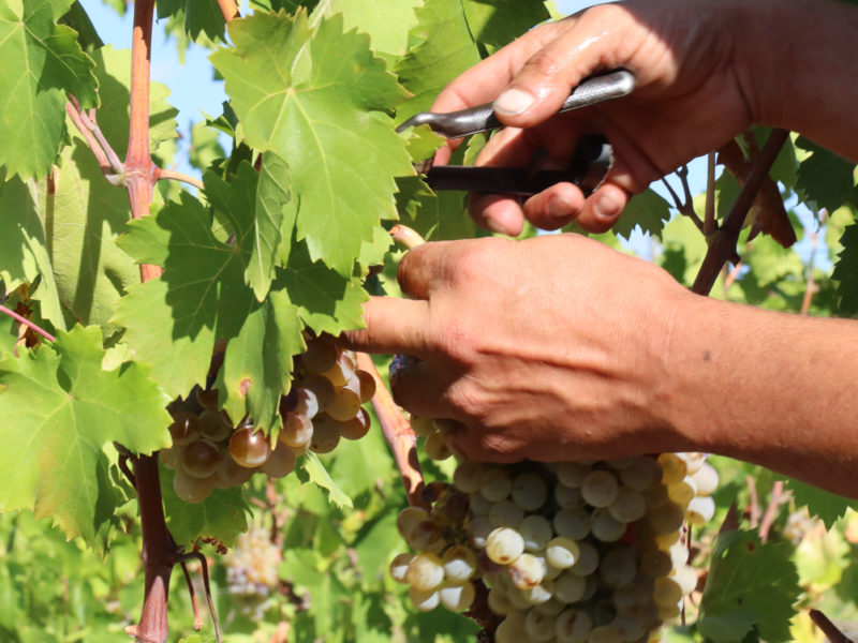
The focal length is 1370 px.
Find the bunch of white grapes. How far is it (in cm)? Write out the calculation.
Pixel: (255, 450)
Edge pixels: (169, 467), (373, 379)
Span in the image = √((373 - 169)² + (467 - 379)²) = 222 px
Real span ≈ 10.0 cm
Depth = focal length · real span / span in the image = 1370 · 10.0 / 222 = 61.7 cm
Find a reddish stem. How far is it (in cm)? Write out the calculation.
Pixel: (396, 434)
Edge pixels: (365, 353), (426, 508)
Span in the image = √((426 - 365)² + (508 - 353)²) = 167 px
Real span ≈ 8.8 cm
Depth = focal length · real span / span in the image = 1370 · 8.8 / 167 = 72.2 cm
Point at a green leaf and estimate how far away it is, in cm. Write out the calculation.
Pixel: (319, 123)
Edge pixels: (269, 14), (370, 239)
Span in the image = √((370 - 269)² + (239 - 14)²) = 247 px
Real span ≈ 10.2 cm
Depth = focal length · real span / span in the image = 1370 · 10.2 / 247 = 56.6 cm
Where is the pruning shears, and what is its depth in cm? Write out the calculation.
Pixel: (528, 177)
Edge pixels: (427, 173), (631, 91)
Span in the image = √((631 - 427)² + (173 - 91)²) = 220 px
Real span ≈ 11.8 cm
Depth = focal length · real span / span in the image = 1370 · 11.8 / 220 = 73.5 cm
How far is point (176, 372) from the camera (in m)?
0.591
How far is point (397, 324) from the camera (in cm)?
60.8
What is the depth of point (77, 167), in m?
0.742
